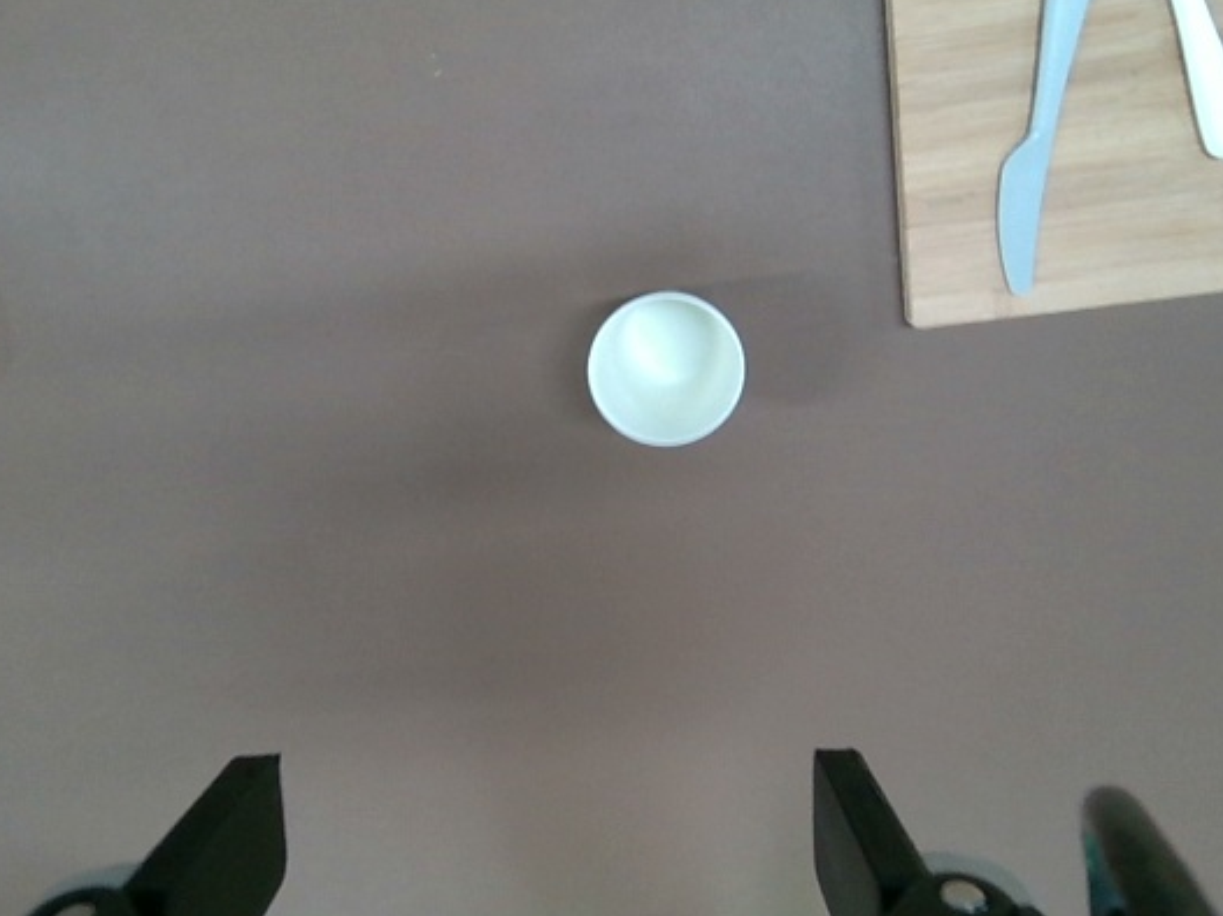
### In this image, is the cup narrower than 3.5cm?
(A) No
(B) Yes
A

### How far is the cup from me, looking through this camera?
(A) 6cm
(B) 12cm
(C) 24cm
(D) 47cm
D

